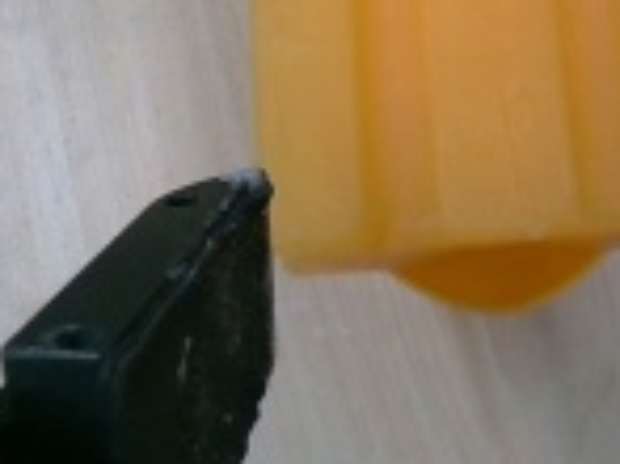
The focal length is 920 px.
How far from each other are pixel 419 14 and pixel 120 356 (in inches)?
3.28

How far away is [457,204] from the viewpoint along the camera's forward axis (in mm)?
131

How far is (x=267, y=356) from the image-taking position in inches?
4.03

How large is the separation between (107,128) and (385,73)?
4.41 inches

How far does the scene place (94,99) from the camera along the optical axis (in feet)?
0.763

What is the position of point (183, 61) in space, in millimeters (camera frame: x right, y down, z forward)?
(-30, -42, 232)

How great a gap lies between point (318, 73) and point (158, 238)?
2.23 inches

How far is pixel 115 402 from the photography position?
70 millimetres

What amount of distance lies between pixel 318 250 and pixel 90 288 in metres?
0.059

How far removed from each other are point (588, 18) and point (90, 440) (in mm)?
97

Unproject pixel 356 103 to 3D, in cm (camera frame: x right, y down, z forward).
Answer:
(0.7, -1.9, 13.5)

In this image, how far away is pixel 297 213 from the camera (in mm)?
134

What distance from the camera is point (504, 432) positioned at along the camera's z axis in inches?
8.11

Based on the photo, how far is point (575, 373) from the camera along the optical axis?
8.11 inches

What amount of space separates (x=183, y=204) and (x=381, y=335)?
126 mm

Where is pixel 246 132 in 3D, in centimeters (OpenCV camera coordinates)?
(-1.4, -2.4, 22.6)

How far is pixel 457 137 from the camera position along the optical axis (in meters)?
0.132

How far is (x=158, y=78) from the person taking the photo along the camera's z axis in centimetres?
23.2
